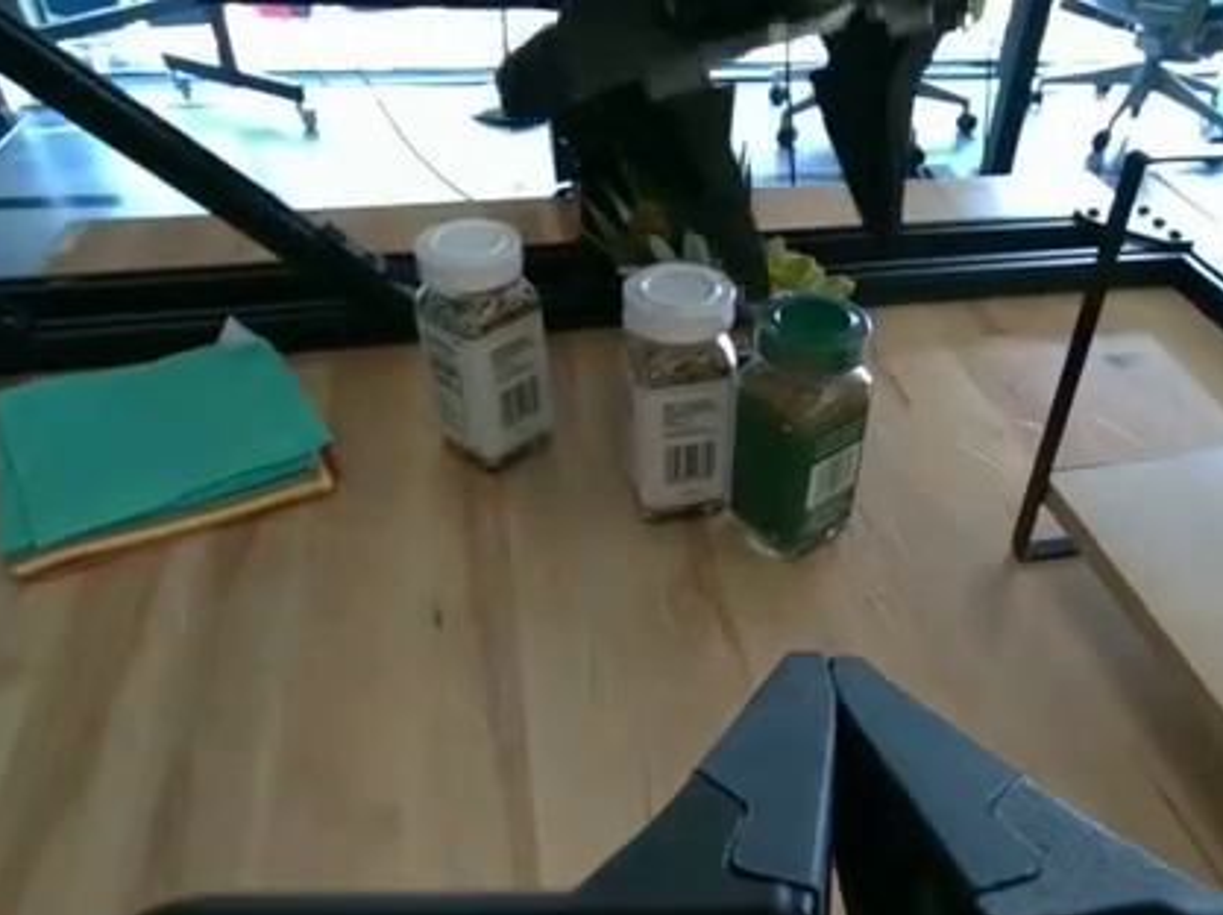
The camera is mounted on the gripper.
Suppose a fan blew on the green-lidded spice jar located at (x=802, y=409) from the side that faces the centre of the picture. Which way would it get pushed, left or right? right
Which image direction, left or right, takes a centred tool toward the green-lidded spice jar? right
